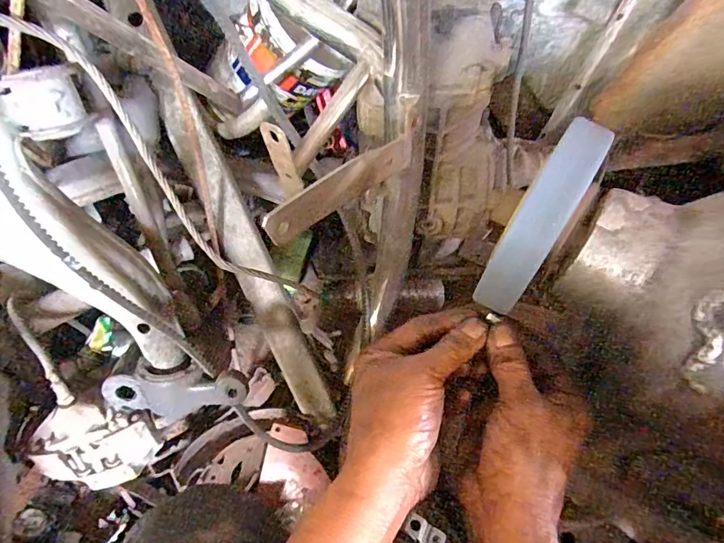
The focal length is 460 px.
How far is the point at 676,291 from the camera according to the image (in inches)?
9.48

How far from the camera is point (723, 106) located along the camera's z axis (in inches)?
32.77

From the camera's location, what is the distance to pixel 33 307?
59.0cm

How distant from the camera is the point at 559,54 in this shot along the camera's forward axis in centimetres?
90.5

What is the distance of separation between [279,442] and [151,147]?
17.40 inches

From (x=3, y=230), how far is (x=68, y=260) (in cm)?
9.4

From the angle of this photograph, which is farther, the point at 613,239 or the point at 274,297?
the point at 274,297

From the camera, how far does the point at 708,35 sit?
0.759m

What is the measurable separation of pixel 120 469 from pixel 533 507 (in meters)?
0.492

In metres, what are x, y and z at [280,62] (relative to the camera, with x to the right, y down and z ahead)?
(-0.112, -0.286, 0.632)

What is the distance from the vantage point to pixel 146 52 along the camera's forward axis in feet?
1.512

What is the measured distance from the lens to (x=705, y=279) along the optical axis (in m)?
0.232

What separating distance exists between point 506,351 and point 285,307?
1.305ft

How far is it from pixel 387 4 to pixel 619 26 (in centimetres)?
50.8

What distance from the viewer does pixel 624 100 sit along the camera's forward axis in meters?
0.827

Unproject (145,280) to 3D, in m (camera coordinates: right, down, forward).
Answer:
(-0.222, 0.010, 0.469)

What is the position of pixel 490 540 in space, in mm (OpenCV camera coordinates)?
(74, 155, 270)

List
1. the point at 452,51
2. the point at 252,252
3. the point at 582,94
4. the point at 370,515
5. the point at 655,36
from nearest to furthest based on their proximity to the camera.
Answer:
the point at 370,515 → the point at 452,51 → the point at 252,252 → the point at 655,36 → the point at 582,94

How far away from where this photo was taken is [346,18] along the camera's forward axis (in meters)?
0.530

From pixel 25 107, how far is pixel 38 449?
386mm

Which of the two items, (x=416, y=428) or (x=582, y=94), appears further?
(x=582, y=94)

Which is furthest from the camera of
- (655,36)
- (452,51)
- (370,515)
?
(655,36)

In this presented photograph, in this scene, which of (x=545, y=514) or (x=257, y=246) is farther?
(x=257, y=246)
